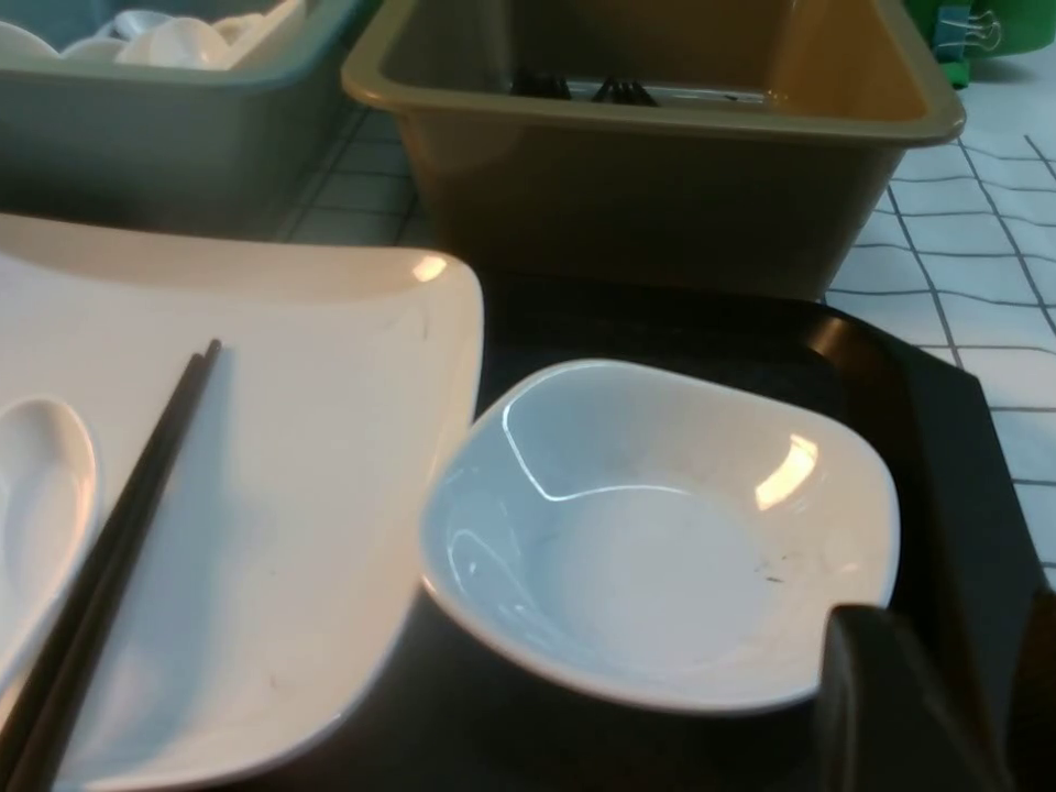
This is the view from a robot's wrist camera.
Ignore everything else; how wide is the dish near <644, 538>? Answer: About 12.9 centimeters.
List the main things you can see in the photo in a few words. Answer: Plate, bowl, chopsticks, spoons, bins, tray
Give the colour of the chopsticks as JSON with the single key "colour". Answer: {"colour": "black"}
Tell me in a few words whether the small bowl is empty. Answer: Yes, it's empty.
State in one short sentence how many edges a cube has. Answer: A cube has 12 edges.
